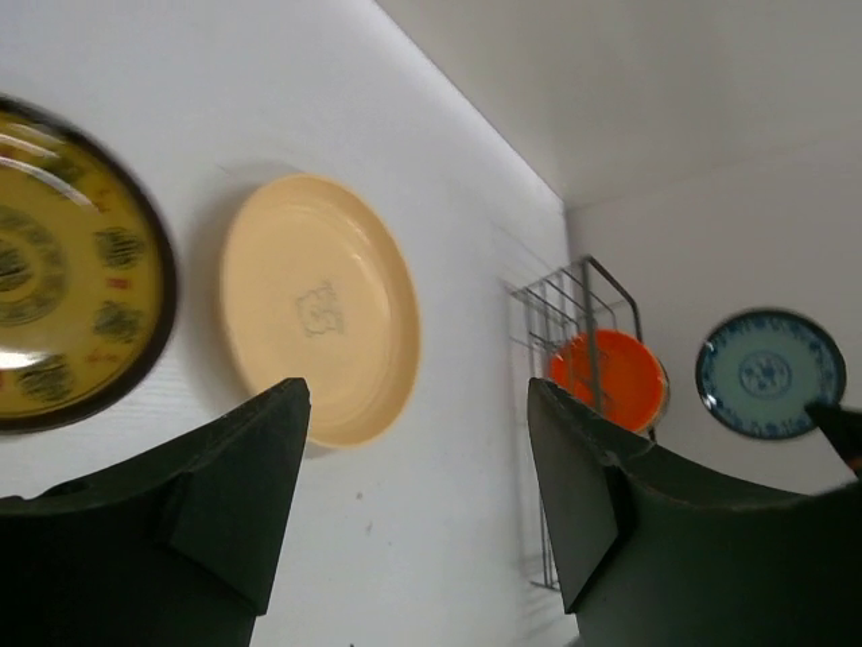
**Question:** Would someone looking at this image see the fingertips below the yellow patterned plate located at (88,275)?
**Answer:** yes

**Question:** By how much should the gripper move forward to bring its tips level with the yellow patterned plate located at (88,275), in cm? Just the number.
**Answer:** 10.4

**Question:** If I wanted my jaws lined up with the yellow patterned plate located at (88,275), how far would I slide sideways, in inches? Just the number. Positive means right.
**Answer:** -6.5

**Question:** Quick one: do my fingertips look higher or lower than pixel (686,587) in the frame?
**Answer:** higher

